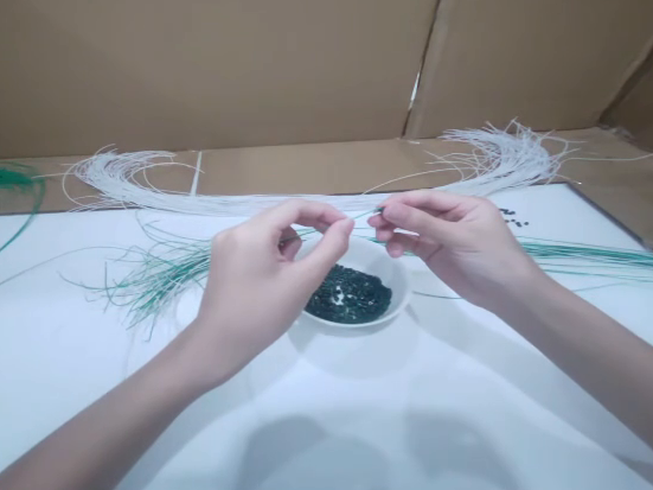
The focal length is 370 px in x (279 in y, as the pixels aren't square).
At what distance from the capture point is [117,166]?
50.4 centimetres

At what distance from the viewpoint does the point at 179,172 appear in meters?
0.526

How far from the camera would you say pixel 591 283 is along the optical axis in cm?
42.4

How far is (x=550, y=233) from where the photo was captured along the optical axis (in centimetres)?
47.5

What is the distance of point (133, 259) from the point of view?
394 millimetres

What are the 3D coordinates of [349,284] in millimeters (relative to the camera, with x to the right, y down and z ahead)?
(20, 47, 396)

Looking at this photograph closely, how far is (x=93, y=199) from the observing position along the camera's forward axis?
1.516ft

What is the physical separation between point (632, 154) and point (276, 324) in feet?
2.227

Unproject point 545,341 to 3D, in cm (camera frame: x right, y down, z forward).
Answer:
(12.2, 6.8, 25.8)

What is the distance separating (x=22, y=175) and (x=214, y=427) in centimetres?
50.5

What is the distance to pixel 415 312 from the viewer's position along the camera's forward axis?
0.385m

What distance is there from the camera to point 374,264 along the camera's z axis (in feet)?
1.323

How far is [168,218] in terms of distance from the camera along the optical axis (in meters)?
0.450

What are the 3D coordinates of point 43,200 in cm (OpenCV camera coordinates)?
(-38.2, -7.4, 45.7)
